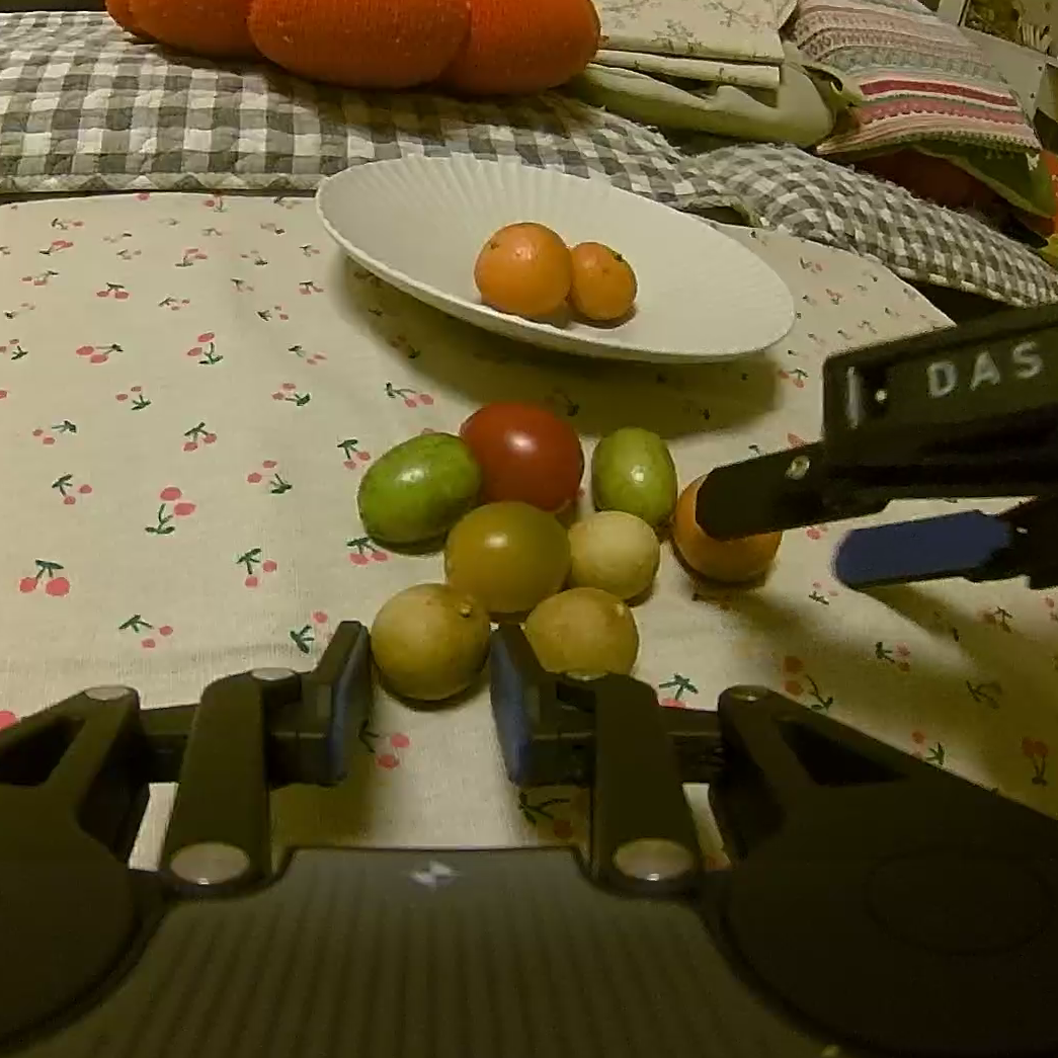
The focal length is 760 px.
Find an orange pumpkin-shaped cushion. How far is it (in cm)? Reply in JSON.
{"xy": [349, 0], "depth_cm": 35.8}
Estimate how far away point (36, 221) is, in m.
0.34
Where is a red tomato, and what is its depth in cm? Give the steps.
Position in the image: (523, 456)
Edge pixels: (466, 446), (584, 465)
Size in pixels = sqrt((584 - 466)^2 + (465 - 446)^2) = 120 px
Real size: about 3.4 cm
Depth = focal length * real size / size in pixels = 760 * 3.4 / 120 = 21.5 cm
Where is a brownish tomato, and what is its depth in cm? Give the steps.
Position in the image: (508, 554)
Edge pixels: (444, 559), (570, 559)
Size in pixels = 570 - 444 = 126 px
Real size: about 3.1 cm
Depth = focal length * real size / size in pixels = 760 * 3.1 / 126 = 18.7 cm
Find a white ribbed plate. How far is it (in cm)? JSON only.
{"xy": [428, 213], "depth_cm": 35.2}
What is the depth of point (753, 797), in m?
0.07
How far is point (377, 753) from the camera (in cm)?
14.9
